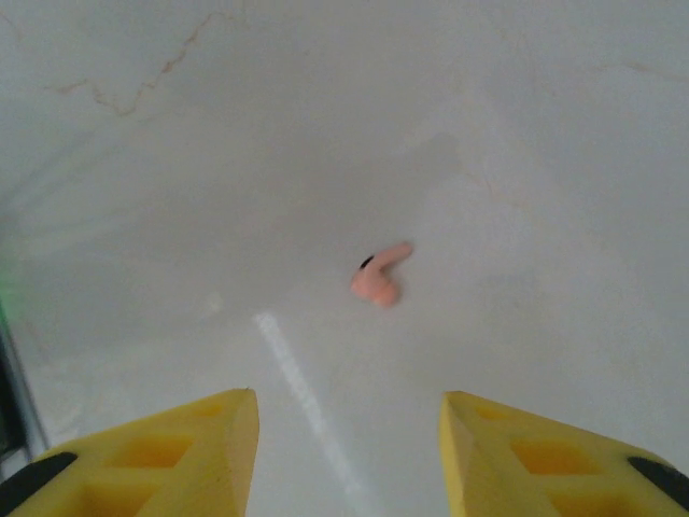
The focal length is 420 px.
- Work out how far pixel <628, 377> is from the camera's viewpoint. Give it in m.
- 0.16 m
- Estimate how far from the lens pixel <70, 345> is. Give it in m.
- 0.26 m
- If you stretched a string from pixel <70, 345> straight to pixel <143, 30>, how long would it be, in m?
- 0.20 m
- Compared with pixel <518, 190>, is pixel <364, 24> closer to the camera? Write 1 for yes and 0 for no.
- 0
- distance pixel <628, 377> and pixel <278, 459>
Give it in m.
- 0.16 m
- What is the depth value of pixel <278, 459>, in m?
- 0.21 m
